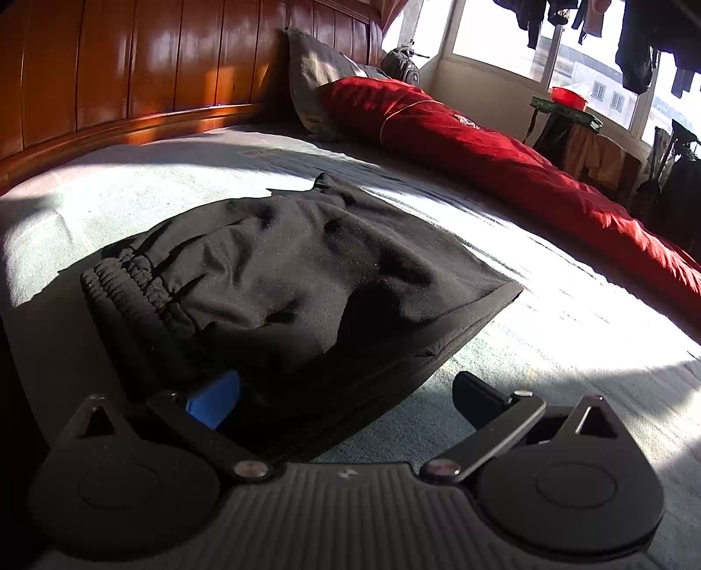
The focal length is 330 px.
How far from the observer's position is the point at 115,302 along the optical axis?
146 millimetres

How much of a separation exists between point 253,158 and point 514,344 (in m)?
0.503

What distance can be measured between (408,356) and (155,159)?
0.523 metres

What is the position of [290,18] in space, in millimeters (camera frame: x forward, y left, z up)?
(717, 171, 849)

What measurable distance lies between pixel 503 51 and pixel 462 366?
8.455ft

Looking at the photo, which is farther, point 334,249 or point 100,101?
point 100,101

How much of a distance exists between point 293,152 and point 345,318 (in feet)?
1.718

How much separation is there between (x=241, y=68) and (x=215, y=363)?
0.875 metres

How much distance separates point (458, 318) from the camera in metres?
0.206

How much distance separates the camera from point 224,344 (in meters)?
0.150

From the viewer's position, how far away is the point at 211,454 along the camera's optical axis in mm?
64

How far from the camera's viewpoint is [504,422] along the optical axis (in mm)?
74

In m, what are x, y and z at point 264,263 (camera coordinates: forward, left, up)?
(0.213, 0.055, 0.022)

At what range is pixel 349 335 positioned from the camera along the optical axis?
18.0cm

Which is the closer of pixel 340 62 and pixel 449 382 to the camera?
pixel 449 382

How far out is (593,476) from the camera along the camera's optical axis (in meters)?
0.044

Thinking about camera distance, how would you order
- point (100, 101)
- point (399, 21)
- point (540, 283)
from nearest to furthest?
point (540, 283) < point (100, 101) < point (399, 21)

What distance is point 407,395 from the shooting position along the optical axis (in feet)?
0.643

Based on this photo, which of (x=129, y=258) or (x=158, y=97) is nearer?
(x=129, y=258)

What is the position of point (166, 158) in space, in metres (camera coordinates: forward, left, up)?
(0.463, 0.309, 0.235)

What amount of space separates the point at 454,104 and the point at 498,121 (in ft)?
1.210

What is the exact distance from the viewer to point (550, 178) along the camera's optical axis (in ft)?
2.082

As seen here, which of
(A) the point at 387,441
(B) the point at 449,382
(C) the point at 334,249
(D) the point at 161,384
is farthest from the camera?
(C) the point at 334,249
